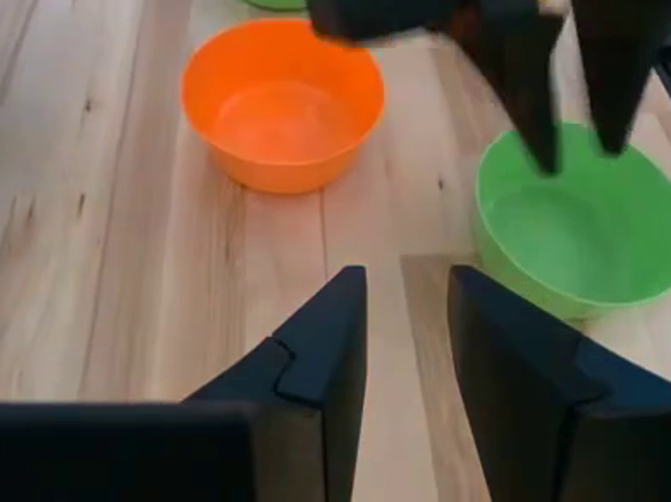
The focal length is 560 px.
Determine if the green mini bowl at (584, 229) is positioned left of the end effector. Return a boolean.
False

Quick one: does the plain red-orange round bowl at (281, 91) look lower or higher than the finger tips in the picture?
Higher

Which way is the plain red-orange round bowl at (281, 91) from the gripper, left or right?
Left

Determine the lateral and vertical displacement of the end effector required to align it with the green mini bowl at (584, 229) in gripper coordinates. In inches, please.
Right: 5 in, down: 3 in

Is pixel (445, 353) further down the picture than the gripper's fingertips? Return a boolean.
True

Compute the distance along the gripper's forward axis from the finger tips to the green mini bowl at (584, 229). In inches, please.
9 in

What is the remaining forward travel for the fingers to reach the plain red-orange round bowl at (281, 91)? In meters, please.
0.29 m

